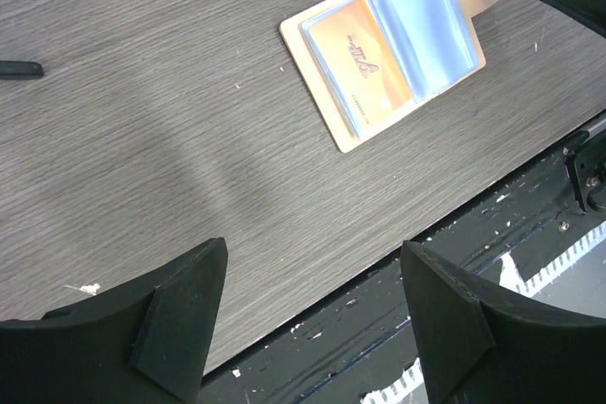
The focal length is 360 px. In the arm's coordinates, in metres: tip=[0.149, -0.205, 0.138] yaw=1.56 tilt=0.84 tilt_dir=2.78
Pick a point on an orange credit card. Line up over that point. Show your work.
Orange credit card: at (364, 76)
Going straight down, the gripper lands at: (251, 212)
Offset right in the image ≈ 0.086 m
Offset up in the image ≈ 0.102 m
Image right, in the arm's axes = (cos(yaw), sin(yaw)) = (cos(1.56), sin(1.56)) = (0.011, 1.000)
Image up, in the arm's axes = (-sin(yaw), cos(yaw)) = (-1.000, 0.011)
Move = offset right · image right + offset up · image up = 0.086 · (0.011, 1.000) + 0.102 · (-1.000, 0.011) = (-0.101, 0.087) m
Goal = tip + move = (0.149, -0.205) + (-0.101, 0.087) = (0.048, -0.118) m
Distance to move = √((-0.101)² + 0.087²) = 0.133 m
Lined up before the move (within 0.02 m)? 0.133 ≥ 0.02, so no
